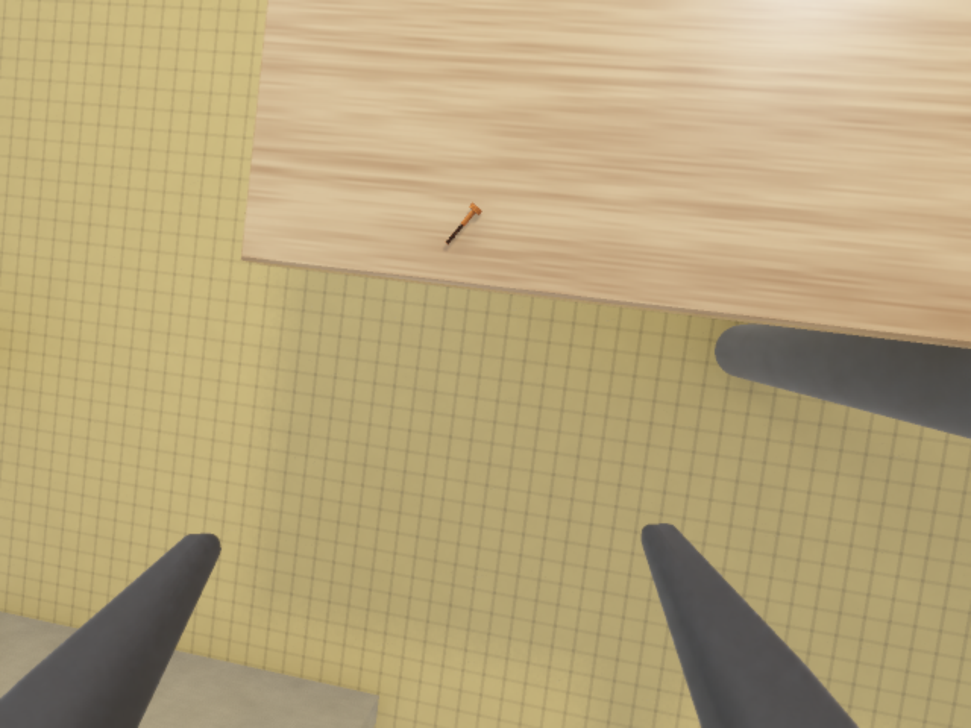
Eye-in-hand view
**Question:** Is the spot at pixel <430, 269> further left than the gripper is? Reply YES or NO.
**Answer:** YES.

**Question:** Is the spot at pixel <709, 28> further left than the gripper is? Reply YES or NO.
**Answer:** NO.

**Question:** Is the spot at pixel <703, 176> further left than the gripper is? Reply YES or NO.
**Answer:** NO.

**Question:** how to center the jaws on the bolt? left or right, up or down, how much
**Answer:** 0.3 cm to the right; 0.8 cm up.

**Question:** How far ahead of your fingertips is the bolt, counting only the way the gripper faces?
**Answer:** 25.0 cm.

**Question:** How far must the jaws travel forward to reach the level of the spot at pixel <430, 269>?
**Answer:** 24.9 cm.

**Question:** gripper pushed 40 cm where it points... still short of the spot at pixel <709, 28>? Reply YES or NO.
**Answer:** NO.

